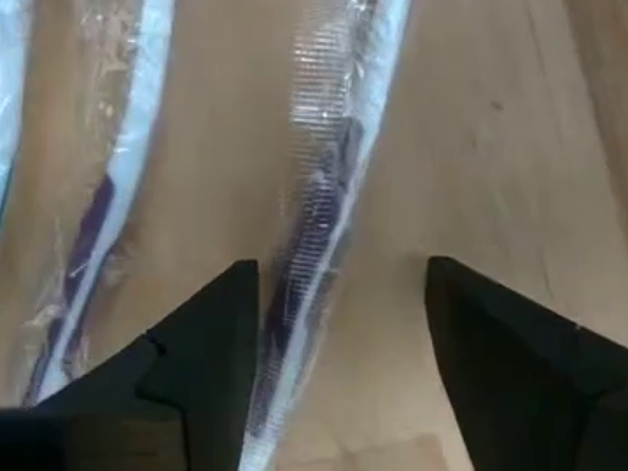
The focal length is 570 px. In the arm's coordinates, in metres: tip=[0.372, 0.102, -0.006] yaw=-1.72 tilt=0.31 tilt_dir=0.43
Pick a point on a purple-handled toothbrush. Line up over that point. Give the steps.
Purple-handled toothbrush: pixel (319, 214)
Going straight down, the gripper lands at: (358, 276)
Gap right in the picture ≈ -0.007 m
Gap up in the picture ≈ 0.014 m
Picture right, in the arm's axes = (cos(yaw), sin(yaw)) = (cos(-1.72), sin(-1.72)) = (-0.149, -0.989)
Picture up, in the arm's axes = (-sin(yaw), cos(yaw)) = (0.989, -0.149)
Move = gap right * picture right + gap up * picture up = -0.007 * (-0.149, -0.989) + 0.014 * (0.989, -0.149) = (0.015, 0.005) m
New position = tip + move = (0.372, 0.102) + (0.015, 0.005) = (0.387, 0.107) m
Length of the move = sqrt(0.015^2 + 0.005^2) = 0.016 m
Already lined up (within 0.02 m)? 0.016 < 0.02, so yes
